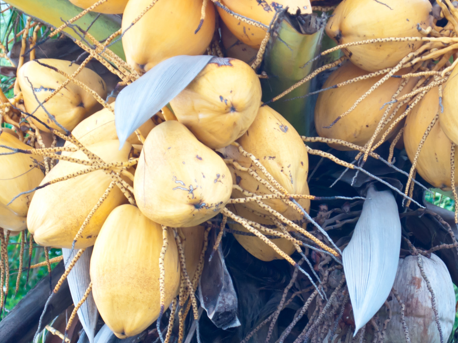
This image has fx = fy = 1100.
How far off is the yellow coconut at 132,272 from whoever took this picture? 179 centimetres
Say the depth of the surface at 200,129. 182 centimetres
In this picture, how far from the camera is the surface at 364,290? 178 centimetres
